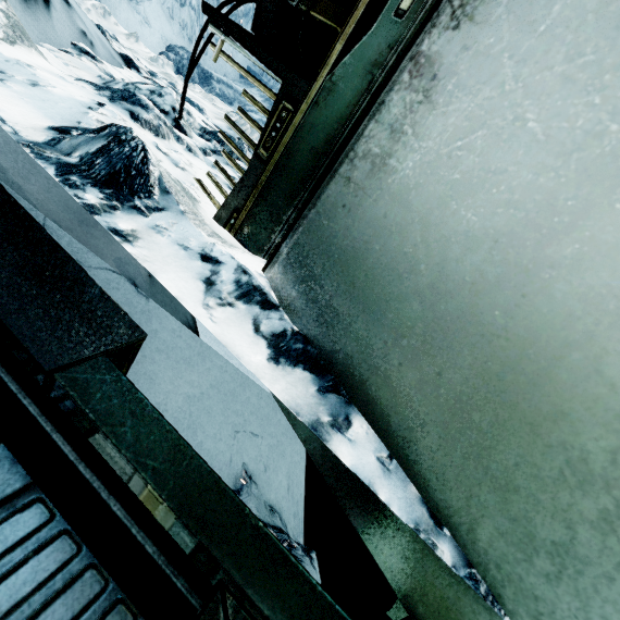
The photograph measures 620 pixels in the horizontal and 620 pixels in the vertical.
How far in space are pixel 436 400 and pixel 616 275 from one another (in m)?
0.44

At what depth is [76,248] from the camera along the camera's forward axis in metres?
1.52

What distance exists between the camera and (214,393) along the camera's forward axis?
6.86 feet

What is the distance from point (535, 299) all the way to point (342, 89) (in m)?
0.91

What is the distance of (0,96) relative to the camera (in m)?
1.19

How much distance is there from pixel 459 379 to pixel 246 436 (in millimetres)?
1722

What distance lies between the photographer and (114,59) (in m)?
3.93

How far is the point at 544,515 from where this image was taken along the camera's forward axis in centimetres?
73

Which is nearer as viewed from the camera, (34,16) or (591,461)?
(591,461)

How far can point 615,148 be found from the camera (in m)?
0.66

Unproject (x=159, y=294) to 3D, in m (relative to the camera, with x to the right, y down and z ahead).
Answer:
(-1.17, -0.12, 2.69)

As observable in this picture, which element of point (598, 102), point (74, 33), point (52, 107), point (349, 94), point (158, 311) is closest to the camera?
point (598, 102)

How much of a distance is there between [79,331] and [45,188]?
148 cm

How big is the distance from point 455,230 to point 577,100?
0.33 meters

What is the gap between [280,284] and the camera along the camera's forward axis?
3.93 ft

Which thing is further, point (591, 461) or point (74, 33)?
point (74, 33)

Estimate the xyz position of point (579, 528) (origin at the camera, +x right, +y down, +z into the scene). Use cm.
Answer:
(53, 43, 69)

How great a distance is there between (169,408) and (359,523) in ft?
3.57

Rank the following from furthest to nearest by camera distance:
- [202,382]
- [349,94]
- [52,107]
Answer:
[202,382], [52,107], [349,94]

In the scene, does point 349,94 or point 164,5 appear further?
point 164,5

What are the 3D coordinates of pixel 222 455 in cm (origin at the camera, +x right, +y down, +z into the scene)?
(-49, 81, 195)

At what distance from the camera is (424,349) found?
0.88 m

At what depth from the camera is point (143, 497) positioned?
790mm
